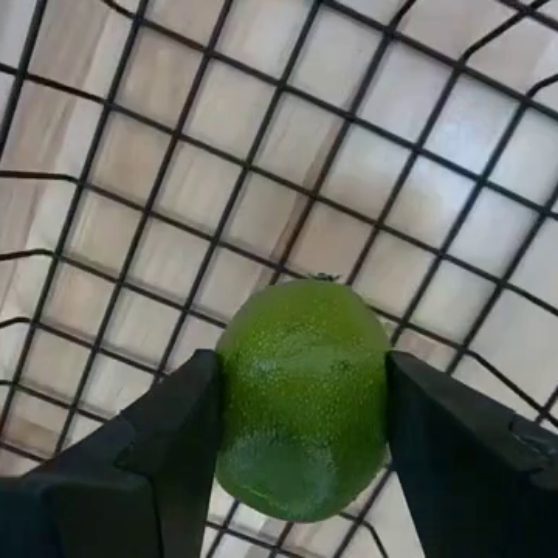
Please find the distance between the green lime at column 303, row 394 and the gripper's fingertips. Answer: 1.4 cm away.
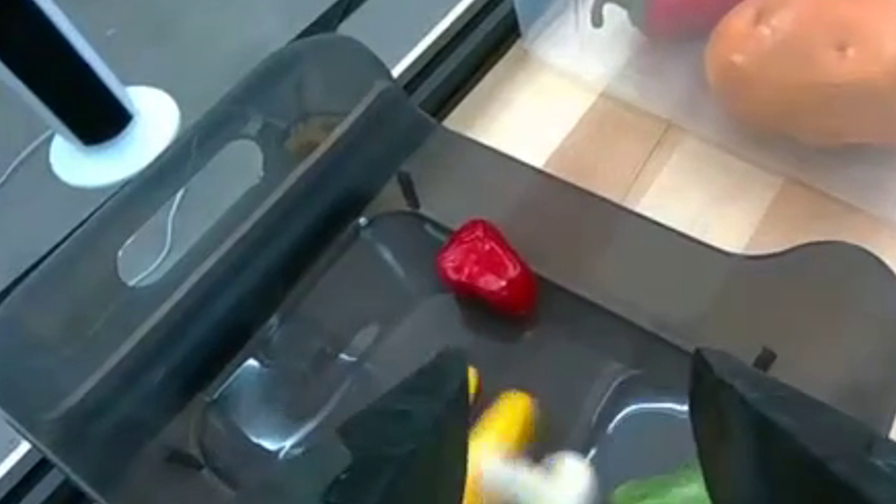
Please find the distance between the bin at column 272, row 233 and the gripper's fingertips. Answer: 16.0 cm away.
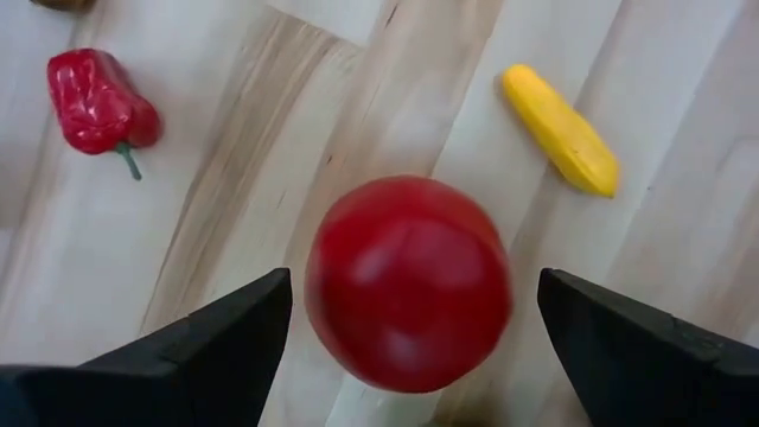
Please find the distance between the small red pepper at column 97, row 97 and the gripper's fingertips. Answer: 11.9 cm away.
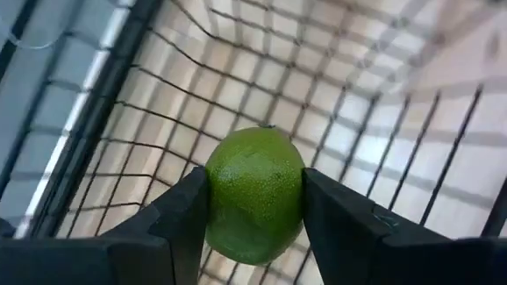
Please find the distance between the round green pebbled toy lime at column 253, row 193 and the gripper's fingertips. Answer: 1.4 cm away.
